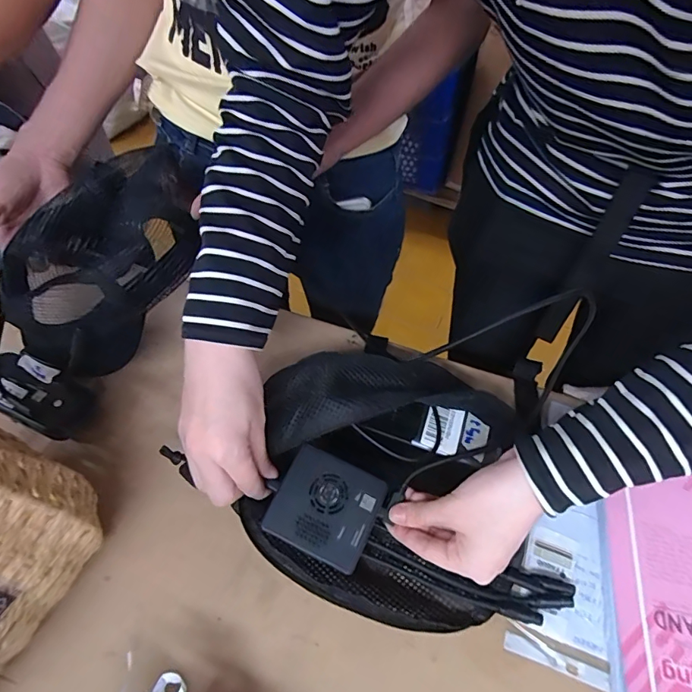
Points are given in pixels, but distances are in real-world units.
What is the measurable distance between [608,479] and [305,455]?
0.704 ft

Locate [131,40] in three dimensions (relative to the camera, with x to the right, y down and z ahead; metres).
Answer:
(-0.226, -0.321, 0.490)

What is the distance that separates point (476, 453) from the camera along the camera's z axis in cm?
37.8

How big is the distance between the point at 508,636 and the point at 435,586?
0.062 meters

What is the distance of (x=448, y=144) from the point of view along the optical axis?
1.496m

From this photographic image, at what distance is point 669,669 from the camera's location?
0.320 meters

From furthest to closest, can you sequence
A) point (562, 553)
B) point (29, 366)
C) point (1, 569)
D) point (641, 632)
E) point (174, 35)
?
point (174, 35) → point (29, 366) → point (562, 553) → point (641, 632) → point (1, 569)

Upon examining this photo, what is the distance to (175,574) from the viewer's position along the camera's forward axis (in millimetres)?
366

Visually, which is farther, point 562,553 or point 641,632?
point 562,553

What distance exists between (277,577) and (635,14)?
432 mm

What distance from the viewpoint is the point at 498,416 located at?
37.6 centimetres

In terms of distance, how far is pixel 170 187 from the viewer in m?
0.405

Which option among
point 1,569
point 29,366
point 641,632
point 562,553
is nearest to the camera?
point 1,569

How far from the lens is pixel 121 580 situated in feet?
1.193

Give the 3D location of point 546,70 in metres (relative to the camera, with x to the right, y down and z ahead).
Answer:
(0.128, -0.175, 0.294)

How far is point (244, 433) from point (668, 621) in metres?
0.344

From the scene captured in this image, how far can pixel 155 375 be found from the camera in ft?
1.537

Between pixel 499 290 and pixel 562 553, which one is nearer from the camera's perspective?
pixel 562 553

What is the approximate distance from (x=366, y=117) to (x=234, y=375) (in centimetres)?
28.9

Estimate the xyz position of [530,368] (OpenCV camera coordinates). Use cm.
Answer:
(18.9, 2.3, 47.0)

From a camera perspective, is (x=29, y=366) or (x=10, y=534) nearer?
(x=10, y=534)

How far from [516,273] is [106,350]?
0.437 m

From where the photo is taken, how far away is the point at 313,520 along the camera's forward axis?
0.343 meters
